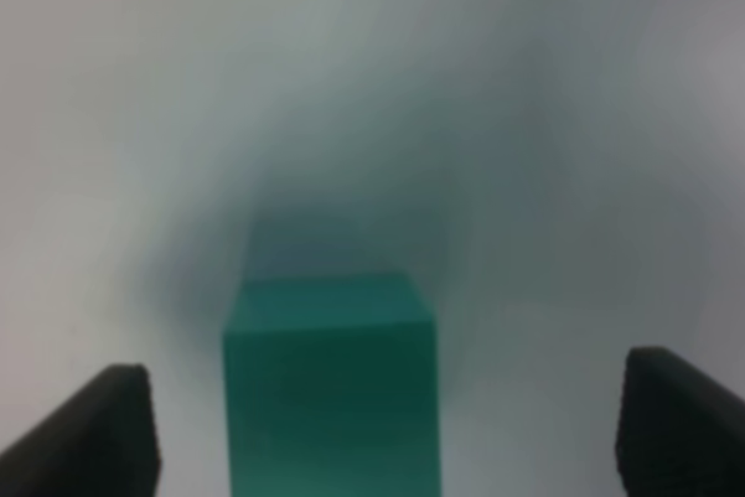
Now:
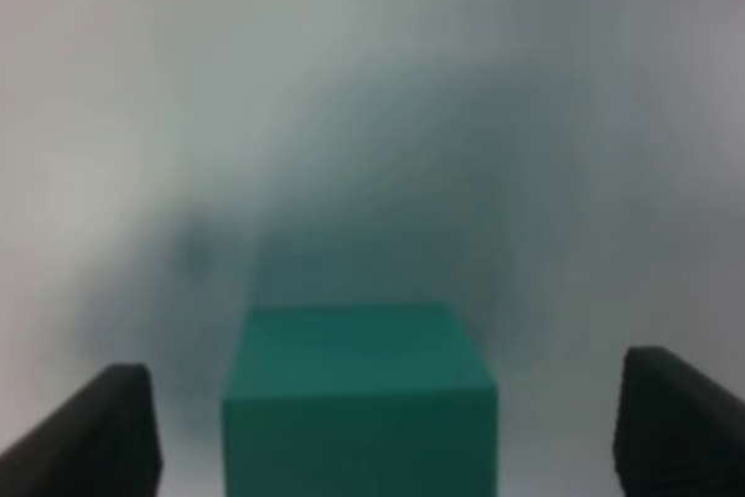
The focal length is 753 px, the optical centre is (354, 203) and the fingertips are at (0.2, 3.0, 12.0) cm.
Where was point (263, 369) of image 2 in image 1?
[256, 318]
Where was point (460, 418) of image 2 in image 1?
[408, 347]
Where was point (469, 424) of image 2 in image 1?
[415, 352]
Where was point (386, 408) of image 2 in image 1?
[350, 339]
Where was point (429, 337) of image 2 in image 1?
[390, 296]
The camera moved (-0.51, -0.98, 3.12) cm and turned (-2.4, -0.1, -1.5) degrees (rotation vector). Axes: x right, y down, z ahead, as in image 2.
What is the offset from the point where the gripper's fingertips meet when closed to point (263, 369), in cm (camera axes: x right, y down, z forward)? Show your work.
Match in image 1: (256, 318)
Lens distortion: small
Without the rotation = (256, 318) rotated by (2.4, 0.1, 1.5) degrees = (255, 283)
Parallax in y = 283 - 369 = -86 px
Pixels from centre = 283 - 203 = 80 px
Depth = (focal length · move down - pixels from centre · move ahead) / parallax = (753 · (-0.98) - 80 · 3.12) / (-86) = (-737.94 - 249.6) / (-86) = -987.54 / (-86) = 11.5 cm
Right of the camera = (x - centre x) · depth / focal length = (263 - 354) · 11.5 / 753 = -1.4 cm
Down from the camera = (y - centre y) · depth / focal length = (369 - 203) · 11.5 / 753 = 2.5 cm
Offset = (right, down, depth) - fingertips = (-1.4, 2.5, 11.5) - (0.2, 3.0, 12.0) = (-1.6, -0.5, -0.5) cm
Between the fingers? yes
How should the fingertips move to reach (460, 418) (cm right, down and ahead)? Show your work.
Match in image 1: (408, 347)
Lens distortion: small
Without the rotation = (408, 347) rotated by (2.4, 0.1, 1.5) degrees = (406, 316)
Parallax in y = 316 - 418 = -102 px
Pixels from centre = 316 - 203 = 113 px
Depth = (focal length · move down - pixels from centre · move ahead) / parallax = (753 · (-0.98) - 113 · 3.12) / (-102) = (-737.94 - 352.56) / (-102) = -1090.5 / (-102) = 10.7 cm
Right of the camera = (x - centre x) · depth / focal length = (460 - 354) · 10.7 / 753 = 1.5 cm
Down from the camera = (y - centre y) · depth / focal length = (418 - 203) · 10.7 / 753 = 3.1 cm
Offset = (right, down, depth) - fingertips = (1.5, 3.1, 10.7) - (0.2, 3.0, 12.0) = (1.3, 0.1, -1.3) cm
Between the fingers? yes
